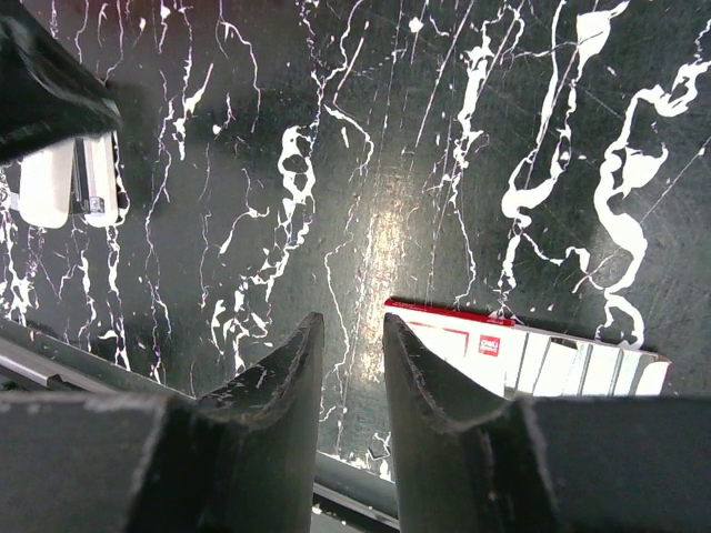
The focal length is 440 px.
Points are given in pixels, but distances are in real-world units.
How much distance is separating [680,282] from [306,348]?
0.567ft

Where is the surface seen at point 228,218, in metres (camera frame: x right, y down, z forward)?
(-0.086, -0.035, 0.283)

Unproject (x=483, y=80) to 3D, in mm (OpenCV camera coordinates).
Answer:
(59, -91, 206)

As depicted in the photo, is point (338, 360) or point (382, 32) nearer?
point (382, 32)

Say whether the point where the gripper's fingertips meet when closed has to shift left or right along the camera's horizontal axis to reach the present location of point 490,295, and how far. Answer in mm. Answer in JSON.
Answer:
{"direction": "right", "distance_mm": 69}

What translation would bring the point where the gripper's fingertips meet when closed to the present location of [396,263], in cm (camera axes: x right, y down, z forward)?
(2.2, -2.4, 9.2)

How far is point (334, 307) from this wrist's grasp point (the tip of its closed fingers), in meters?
0.113

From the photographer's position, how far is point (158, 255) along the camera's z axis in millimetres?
315

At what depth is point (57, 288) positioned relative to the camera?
373mm

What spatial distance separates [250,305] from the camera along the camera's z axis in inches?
11.35

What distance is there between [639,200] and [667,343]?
66 mm

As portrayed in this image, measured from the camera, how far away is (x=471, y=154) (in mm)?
214

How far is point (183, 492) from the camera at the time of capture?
3.7cm

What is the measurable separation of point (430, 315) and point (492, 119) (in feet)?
0.333

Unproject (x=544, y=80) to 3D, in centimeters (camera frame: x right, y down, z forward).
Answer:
(8.4, -8.6, 19.5)

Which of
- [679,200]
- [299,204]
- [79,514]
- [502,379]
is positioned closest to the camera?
[79,514]

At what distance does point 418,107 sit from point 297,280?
0.402ft

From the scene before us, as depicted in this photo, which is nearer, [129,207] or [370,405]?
[370,405]

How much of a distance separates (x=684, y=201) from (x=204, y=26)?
27.5 cm

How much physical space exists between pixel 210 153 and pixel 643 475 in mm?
290

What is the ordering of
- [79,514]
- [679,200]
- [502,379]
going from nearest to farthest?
[79,514] → [679,200] → [502,379]

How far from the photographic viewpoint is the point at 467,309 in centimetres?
22.9

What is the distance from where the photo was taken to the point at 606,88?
186 millimetres

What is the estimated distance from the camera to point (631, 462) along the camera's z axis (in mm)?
31

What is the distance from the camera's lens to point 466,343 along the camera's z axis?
22.1 centimetres

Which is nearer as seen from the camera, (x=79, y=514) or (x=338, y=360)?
(x=79, y=514)

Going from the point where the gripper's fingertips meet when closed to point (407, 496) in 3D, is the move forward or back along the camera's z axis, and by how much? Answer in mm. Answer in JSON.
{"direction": "back", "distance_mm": 63}
